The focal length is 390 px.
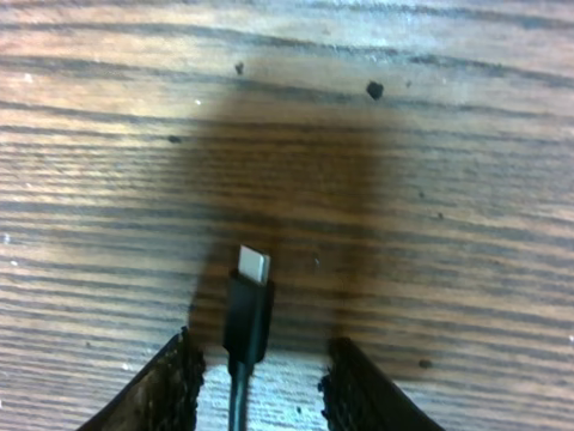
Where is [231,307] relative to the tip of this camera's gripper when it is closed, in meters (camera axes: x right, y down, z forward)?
(-0.009, -0.012, 0.000)

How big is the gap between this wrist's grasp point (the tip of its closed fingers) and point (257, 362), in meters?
0.005

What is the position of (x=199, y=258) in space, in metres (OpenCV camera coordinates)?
(-0.022, 0.010, 0.095)

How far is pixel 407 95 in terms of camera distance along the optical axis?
0.084 m

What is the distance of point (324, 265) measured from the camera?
93mm

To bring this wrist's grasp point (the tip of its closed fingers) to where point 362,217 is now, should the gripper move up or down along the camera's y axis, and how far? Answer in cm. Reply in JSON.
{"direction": "up", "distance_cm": 3.4}

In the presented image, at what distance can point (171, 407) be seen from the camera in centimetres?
6.7

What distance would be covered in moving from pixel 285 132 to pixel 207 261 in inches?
1.43

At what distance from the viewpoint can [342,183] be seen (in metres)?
0.089

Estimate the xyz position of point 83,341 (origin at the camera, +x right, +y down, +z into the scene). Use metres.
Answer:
(-0.055, 0.034, 0.102)

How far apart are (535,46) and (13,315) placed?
0.141 metres

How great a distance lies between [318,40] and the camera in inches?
3.24

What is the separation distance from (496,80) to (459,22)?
14 millimetres

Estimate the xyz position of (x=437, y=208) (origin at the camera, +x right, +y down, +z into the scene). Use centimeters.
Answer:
(3.4, -0.1, 8.8)

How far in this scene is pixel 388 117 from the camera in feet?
0.278

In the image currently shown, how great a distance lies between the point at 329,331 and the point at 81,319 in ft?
0.214

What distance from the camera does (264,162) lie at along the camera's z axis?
8.9 cm

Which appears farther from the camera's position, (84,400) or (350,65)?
(84,400)

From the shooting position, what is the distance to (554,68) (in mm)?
81

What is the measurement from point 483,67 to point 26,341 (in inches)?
5.21

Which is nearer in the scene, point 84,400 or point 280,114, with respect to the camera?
point 280,114

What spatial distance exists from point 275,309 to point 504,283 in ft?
0.176

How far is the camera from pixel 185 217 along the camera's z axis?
0.304 feet

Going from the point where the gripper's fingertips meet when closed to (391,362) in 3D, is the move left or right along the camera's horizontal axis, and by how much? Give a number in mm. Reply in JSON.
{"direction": "right", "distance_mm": 30}
